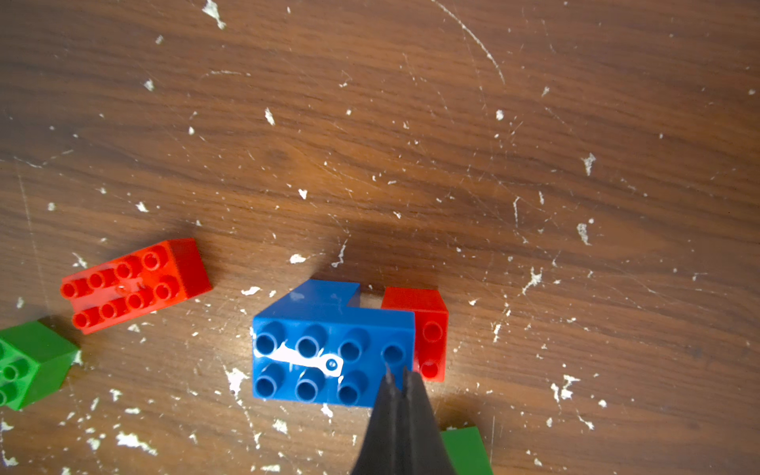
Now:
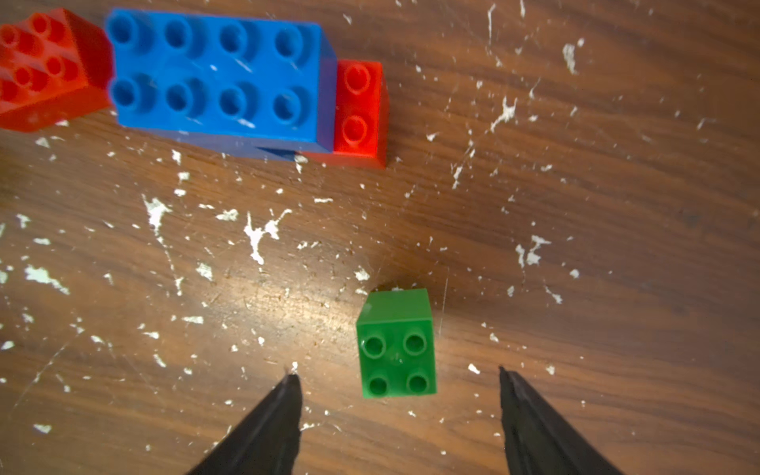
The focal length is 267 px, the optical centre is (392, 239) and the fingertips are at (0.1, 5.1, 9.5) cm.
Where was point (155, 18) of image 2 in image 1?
[291, 334]
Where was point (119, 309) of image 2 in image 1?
[202, 464]
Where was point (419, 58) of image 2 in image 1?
[459, 242]
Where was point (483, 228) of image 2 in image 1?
[521, 373]
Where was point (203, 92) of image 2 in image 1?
[325, 383]
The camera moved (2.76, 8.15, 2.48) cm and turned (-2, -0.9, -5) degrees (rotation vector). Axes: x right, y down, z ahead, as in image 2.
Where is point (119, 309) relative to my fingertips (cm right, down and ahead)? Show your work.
Match in image 1: (202, 464)
Lens distortion: small, but non-square pixels can throw off triangulation
Estimated depth ≈ 15.5 cm
Right of the camera ≈ -16.0 cm
Down from the camera ≈ 3.8 cm
Offset = (right, down, depth) - fingertips = (-16.0, 3.8, 15.5) - (0.1, 5.1, 9.5) = (-16.1, -1.3, 6.0) cm
Would closing now pinch that exact spot? no
